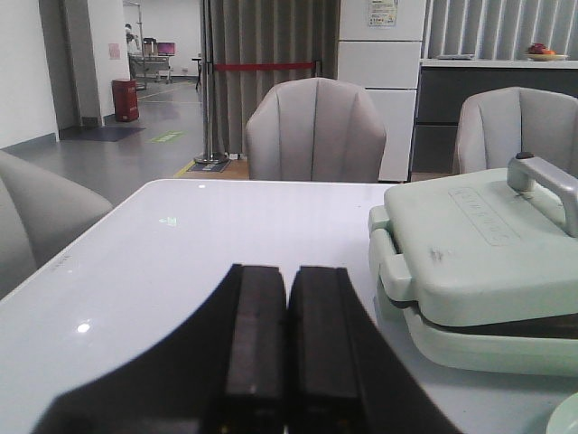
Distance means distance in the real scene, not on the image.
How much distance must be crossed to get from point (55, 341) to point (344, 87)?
4.371 feet

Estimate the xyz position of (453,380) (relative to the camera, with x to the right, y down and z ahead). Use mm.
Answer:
(139, 156, 380)

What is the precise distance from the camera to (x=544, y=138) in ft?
4.324

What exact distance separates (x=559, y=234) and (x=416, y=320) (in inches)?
5.49

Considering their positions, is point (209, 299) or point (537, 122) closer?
point (209, 299)

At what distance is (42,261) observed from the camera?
0.702 meters

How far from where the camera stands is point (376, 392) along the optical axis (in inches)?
2.78

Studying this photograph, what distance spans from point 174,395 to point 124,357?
0.387 metres

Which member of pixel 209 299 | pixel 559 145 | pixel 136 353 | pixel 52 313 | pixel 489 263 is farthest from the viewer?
pixel 559 145

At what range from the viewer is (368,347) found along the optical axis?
82 mm

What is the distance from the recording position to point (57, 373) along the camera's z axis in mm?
387

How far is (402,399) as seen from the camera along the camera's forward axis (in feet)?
0.229

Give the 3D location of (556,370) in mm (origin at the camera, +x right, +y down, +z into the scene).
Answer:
(210, 136, 350)

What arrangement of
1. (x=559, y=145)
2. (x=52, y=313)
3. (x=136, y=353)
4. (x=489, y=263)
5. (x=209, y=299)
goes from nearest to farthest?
(x=209, y=299) < (x=489, y=263) < (x=136, y=353) < (x=52, y=313) < (x=559, y=145)

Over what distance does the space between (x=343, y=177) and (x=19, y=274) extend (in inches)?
44.84

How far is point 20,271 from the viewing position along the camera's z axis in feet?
2.193

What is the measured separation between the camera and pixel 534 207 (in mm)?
423

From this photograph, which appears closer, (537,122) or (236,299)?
(236,299)

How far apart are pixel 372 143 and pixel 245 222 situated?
88.2 centimetres

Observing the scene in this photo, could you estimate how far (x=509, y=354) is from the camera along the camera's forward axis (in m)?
0.345

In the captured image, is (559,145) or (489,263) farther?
(559,145)

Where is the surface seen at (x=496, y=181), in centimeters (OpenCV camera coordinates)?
(23.2, -1.8, 50.1)

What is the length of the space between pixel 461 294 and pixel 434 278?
0.96 inches
